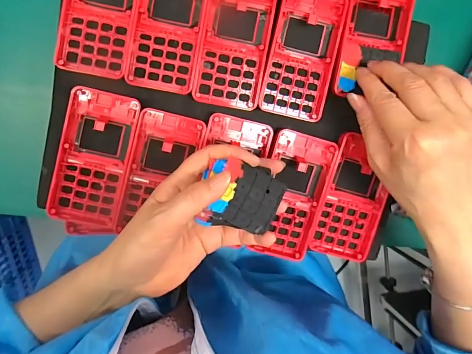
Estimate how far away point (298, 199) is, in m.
0.312
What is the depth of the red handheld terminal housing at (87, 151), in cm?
29.9
